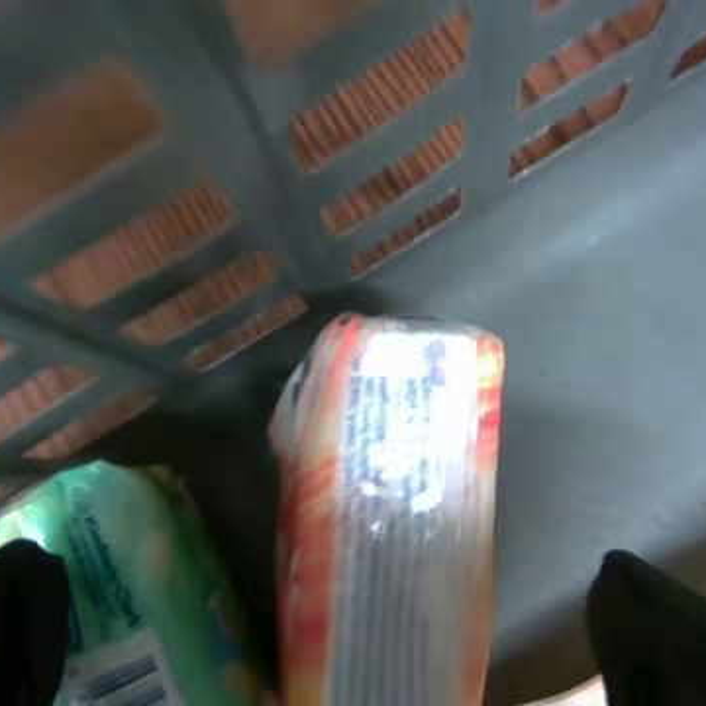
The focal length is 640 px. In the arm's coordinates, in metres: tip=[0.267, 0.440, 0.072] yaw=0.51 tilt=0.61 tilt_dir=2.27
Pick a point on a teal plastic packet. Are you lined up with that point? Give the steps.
Teal plastic packet: pixel (159, 654)
Where the gripper would land, going straight down: (316, 580)
Gap right in the image ≈ -0.023 m
Gap up in the image ≈ -0.011 m
Image right, in the arm's axes = (cos(yaw), sin(yaw)) = (cos(0.51), sin(0.51)) = (0.873, 0.488)
Image up, in the arm's axes = (-sin(yaw), cos(yaw)) = (-0.488, 0.873)
Move = gap right * image right + gap up * image up = -0.023 * (0.873, 0.488) + (-0.011) * (-0.488, 0.873) = (-0.015, -0.021) m
Goal = tip + move = (0.267, 0.440) + (-0.015, -0.021) = (0.252, 0.419) m
Length of the move = sqrt((-0.015)^2 + (-0.021)^2) = 0.026 m
Lined up (within 0.02 m)? 0.026 >= 0.02, so no
